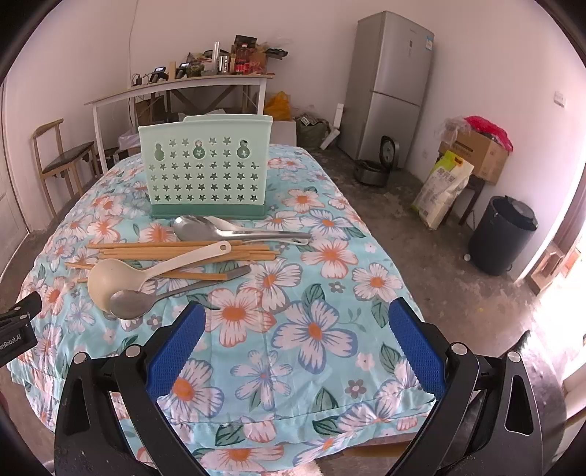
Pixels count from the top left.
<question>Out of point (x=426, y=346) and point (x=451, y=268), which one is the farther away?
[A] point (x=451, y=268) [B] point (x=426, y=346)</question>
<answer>[A]</answer>
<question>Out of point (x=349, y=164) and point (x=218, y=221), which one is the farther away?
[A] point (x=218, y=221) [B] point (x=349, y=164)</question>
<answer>[B]</answer>
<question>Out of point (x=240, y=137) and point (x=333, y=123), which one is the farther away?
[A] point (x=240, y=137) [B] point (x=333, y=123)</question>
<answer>[B]</answer>
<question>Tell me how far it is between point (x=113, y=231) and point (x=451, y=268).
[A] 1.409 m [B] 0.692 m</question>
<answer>[A]</answer>
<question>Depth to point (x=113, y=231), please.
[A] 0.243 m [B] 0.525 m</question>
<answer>[A]</answer>
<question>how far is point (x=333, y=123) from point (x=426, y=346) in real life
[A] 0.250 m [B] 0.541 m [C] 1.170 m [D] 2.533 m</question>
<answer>[D]</answer>
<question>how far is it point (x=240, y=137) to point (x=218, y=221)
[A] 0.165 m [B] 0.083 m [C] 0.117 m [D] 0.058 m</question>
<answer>[C]</answer>
